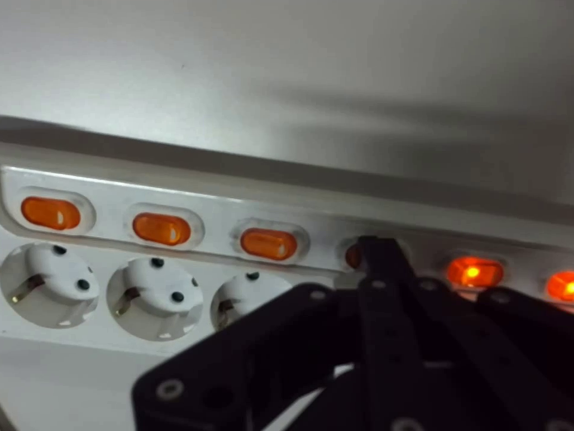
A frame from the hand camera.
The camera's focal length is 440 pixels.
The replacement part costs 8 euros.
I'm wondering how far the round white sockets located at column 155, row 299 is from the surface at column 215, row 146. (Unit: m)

0.074 m

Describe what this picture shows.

A black gripper reaches toward a row of orange switches on a white power strip, with two of the switches on the right glowing.

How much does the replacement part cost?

8 euros

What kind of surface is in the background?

It is a plain, pale grey or white surface with a slight sheen.

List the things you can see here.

Power strip, orange switches, round sockets, black gripper

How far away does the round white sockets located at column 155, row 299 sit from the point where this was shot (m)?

0.201 m

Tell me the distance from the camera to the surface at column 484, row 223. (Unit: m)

0.184 m

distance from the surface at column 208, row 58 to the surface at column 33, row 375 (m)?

0.196 m

